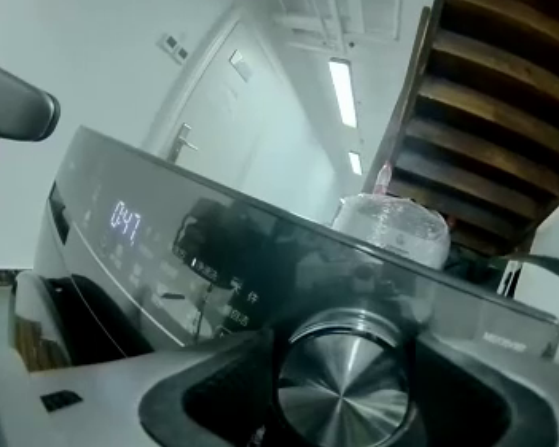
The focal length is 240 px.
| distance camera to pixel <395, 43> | 139.0 cm |
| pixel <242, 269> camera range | 12.3 cm |
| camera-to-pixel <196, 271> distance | 13.6 cm |
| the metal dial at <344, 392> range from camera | 7.8 cm |
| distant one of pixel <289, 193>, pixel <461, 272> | pixel <289, 193> |
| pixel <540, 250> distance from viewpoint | 107.5 cm |
